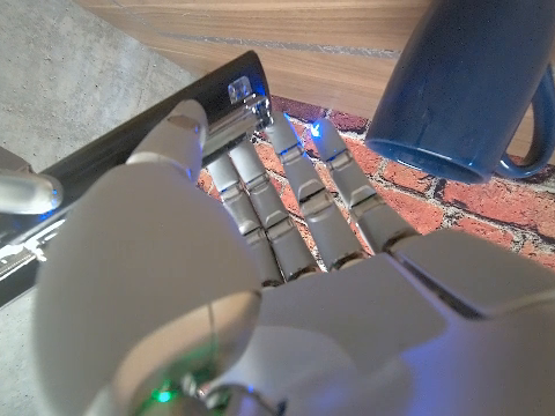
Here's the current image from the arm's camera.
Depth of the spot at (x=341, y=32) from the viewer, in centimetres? Depth: 29.1 cm.
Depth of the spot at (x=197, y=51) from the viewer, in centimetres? Depth: 58.9 cm.
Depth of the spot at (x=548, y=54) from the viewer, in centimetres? Depth: 16.7 cm.
